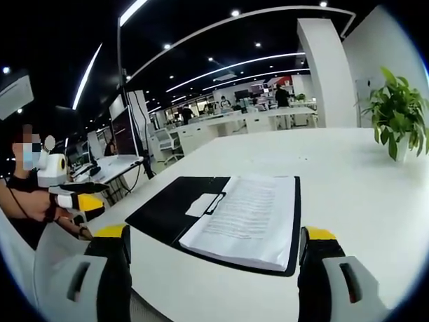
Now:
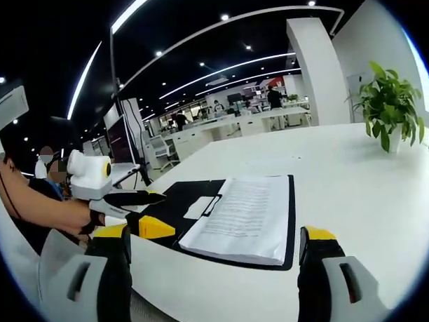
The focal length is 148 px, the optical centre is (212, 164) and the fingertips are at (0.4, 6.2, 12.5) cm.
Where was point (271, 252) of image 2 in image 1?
[274, 257]
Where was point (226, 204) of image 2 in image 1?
[230, 203]
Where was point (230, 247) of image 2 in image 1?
[233, 250]
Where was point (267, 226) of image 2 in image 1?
[271, 228]
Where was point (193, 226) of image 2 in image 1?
[194, 224]
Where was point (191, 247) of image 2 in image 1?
[191, 247]
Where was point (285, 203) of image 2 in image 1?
[291, 205]
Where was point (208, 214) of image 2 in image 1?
[211, 212]
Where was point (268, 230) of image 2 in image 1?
[273, 233]
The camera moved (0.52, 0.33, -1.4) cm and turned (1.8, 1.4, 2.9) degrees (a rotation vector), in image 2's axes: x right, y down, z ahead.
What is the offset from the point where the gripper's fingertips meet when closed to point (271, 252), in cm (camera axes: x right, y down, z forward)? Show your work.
Match in image 1: (274, 257)
Lens distortion: too large to triangulate
Depth: about 19.9 cm
Right of the camera: about 9.7 cm
Down from the camera: about 14.4 cm
Offset = (right, down, depth) - fingertips = (9.7, 14.4, 19.9) - (0.4, 6.2, 12.5) = (9.3, 8.2, 7.4) cm
Would the fingertips close on that exact spot? no
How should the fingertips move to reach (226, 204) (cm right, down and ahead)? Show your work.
Match in image 1: (230, 203)
Lens distortion: small
With the camera's turn undone = (230, 203) rotated by (-1.8, -1.4, -2.9) degrees = (229, 207)
Parallax in x = 229 - 226 = 3 px, too small to triangulate
Depth: about 38.1 cm
Right of the camera: about 3.8 cm
Down from the camera: about 10.4 cm
Offset = (right, down, depth) - fingertips = (3.8, 10.4, 38.1) - (0.4, 6.2, 12.5) = (3.4, 4.2, 25.6) cm
Would the fingertips close on that exact spot? no
